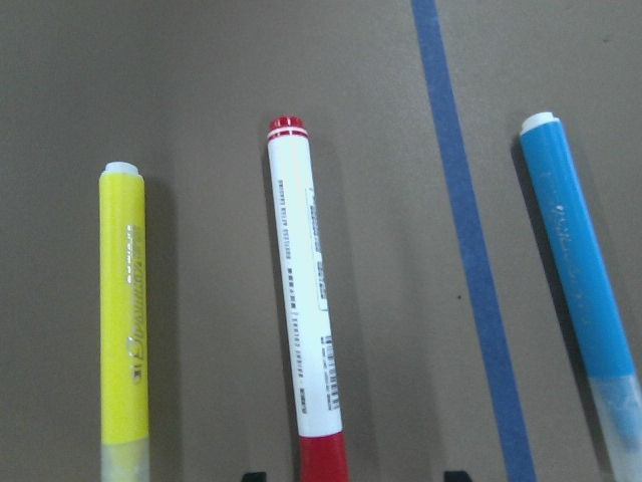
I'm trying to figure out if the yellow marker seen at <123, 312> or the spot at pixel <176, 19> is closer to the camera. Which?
The yellow marker seen at <123, 312>
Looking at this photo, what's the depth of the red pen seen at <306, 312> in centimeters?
16.1 centimetres
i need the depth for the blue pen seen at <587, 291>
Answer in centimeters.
16.2 centimetres
